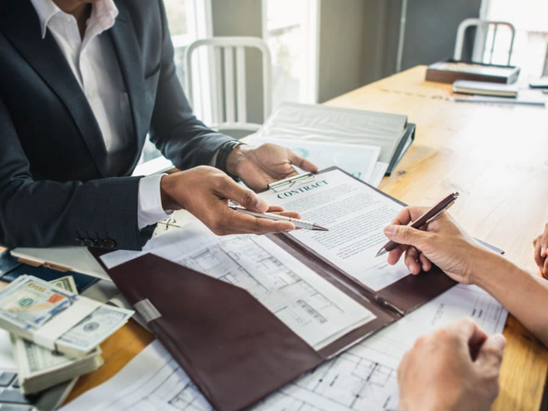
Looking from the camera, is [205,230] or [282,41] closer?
[205,230]

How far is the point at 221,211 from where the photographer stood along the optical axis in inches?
31.4

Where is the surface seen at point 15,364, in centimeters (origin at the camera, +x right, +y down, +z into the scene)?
(-31, 19, 59)

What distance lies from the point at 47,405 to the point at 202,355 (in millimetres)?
175

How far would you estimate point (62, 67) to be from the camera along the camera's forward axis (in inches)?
40.6

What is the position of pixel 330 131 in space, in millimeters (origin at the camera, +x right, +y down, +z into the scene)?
(170, -220, 1417)

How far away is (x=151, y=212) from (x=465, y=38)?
13.0 ft

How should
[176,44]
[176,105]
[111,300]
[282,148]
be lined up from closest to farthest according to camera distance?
1. [111,300]
2. [282,148]
3. [176,105]
4. [176,44]

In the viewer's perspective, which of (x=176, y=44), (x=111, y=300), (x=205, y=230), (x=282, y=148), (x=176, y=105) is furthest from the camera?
(x=176, y=44)

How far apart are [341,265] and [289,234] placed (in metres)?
0.13

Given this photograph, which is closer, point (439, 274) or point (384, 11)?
point (439, 274)

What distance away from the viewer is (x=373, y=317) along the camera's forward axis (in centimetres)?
66

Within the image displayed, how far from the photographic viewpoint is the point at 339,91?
4540 millimetres

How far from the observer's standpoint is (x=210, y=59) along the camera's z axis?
2505mm

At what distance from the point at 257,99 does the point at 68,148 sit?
2.45m

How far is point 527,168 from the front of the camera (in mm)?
1336

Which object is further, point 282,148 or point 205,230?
point 282,148

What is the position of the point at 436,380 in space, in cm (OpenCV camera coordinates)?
(18, 19, 52)

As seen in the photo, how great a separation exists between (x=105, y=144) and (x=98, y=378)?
2.49 feet

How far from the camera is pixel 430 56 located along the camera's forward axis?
14.0ft

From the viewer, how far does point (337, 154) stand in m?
1.25

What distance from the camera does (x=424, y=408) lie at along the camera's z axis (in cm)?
50

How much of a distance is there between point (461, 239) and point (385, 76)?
4.15 meters
